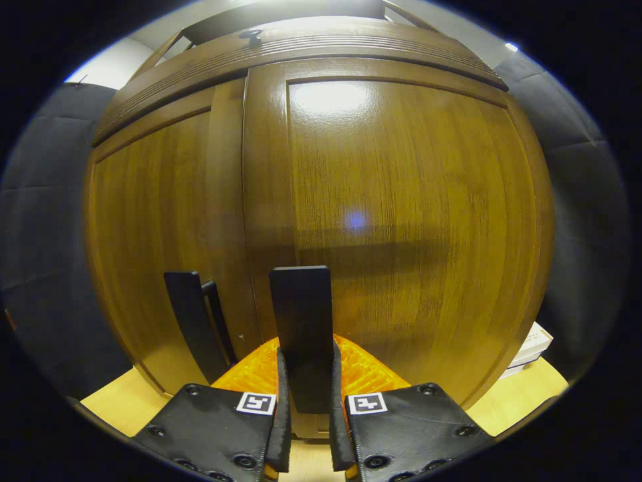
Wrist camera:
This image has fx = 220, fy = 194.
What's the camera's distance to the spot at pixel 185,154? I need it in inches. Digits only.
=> 5
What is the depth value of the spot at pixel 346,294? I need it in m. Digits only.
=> 0.13
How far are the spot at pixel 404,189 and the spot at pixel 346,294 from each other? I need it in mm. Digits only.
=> 80
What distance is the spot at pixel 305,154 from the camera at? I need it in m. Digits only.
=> 0.12
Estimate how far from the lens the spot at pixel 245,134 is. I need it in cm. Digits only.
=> 12
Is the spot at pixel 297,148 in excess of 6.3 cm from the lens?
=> yes
